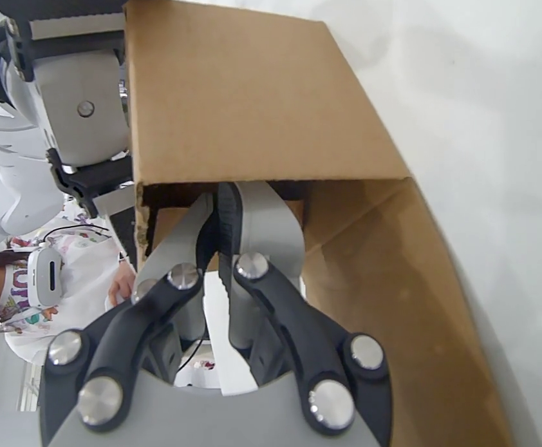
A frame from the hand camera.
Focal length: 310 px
Who's closer to the camera, the point at x=338, y=215 or the point at x=293, y=67? Answer in a sentence. -> It looks like the point at x=293, y=67 is nearer.
Tell me which of the point at x=225, y=362 and the point at x=313, y=113 sits nearer to the lens. Answer in a sentence. -> That would be the point at x=313, y=113.
If I'm looking through this camera, how far away is the point at x=249, y=302? Roughly is fine. Answer in a sentence. -> It's about 9 cm away.
How much distance lies between the point at x=249, y=302 and the point at x=225, y=362, point to point? Roughly is fine. Answer in a sentence. -> The distance is about 28 cm.
How far away from the viewer does the point at x=371, y=160 sit? Roughly is fine. Tell me briefly. -> Approximately 10 cm.
